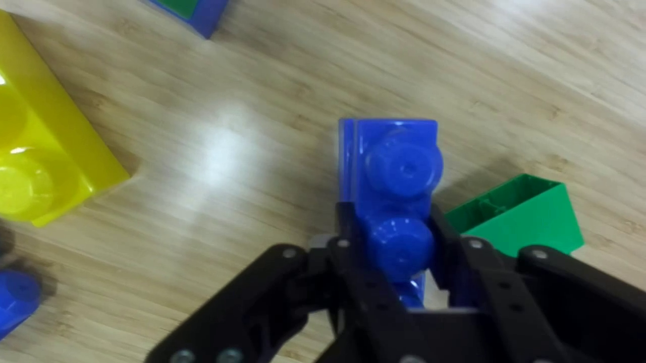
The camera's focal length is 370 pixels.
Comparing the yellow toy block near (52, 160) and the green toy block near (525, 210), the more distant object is the green toy block.
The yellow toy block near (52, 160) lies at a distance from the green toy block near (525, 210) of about 8.5 inches.
